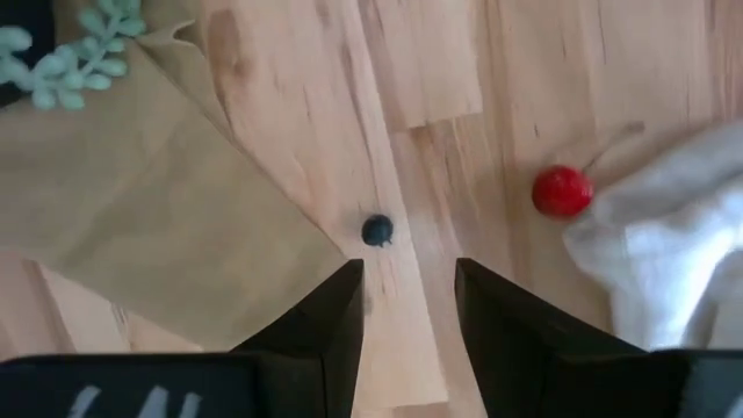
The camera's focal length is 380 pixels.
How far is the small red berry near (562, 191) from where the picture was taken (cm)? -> 14.9 cm.
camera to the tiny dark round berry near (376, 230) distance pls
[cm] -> 17.4 cm.
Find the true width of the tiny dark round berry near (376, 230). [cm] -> 1.5 cm.
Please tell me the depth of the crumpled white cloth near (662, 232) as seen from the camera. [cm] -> 12.8 cm.
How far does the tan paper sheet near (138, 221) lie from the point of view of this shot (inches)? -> 7.8 in.
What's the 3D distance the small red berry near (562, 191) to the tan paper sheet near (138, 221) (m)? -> 0.208 m.
